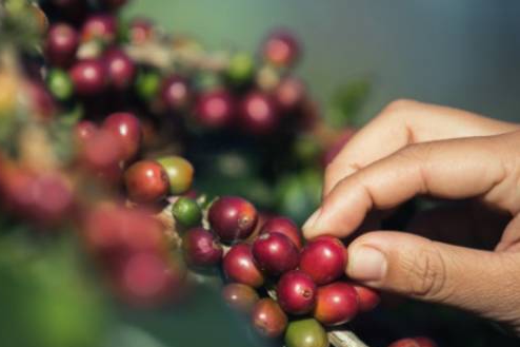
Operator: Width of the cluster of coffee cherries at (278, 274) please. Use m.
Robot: 0.032
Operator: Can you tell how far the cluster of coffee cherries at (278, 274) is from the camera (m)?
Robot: 0.324
